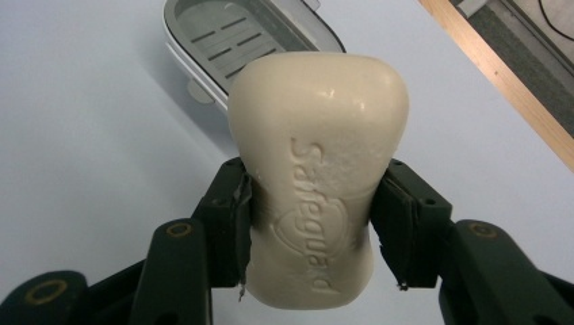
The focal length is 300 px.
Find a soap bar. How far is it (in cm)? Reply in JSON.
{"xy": [317, 107], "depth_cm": 7.2}
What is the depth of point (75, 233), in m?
0.189
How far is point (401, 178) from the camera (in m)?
0.086
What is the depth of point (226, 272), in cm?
7.3
